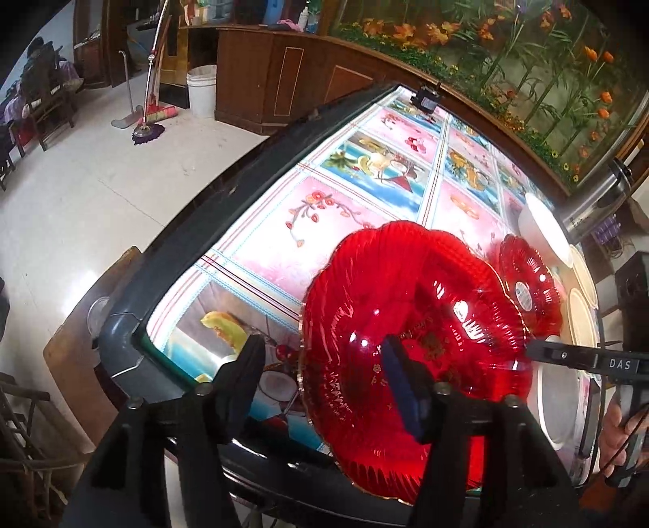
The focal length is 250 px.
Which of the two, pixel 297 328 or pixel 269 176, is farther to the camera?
pixel 269 176

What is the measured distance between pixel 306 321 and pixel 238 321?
0.056 metres

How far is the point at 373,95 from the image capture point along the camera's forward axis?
0.434 m

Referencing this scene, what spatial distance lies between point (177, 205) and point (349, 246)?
1.195 meters

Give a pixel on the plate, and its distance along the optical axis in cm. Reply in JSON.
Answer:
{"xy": [413, 325], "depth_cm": 19.1}

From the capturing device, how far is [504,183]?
41.9 cm

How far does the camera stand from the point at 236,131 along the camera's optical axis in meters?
1.406

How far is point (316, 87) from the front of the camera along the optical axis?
1.180m

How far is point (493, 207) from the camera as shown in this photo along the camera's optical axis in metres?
0.341

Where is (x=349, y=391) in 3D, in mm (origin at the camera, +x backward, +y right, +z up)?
(-144, 16, -74)

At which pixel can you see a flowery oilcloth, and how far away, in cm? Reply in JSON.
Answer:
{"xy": [324, 210], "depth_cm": 23.2}

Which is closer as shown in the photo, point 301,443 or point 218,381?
point 218,381

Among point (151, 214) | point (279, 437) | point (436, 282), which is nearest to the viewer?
point (279, 437)

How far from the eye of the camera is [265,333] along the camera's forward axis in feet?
0.525

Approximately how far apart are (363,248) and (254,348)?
0.332ft

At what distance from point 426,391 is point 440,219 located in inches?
9.75

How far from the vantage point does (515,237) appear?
0.893ft

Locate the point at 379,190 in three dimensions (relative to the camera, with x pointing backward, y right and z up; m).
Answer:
(-0.269, 0.063, 0.095)

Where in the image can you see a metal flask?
(600, 195)

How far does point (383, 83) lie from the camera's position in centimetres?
50.3
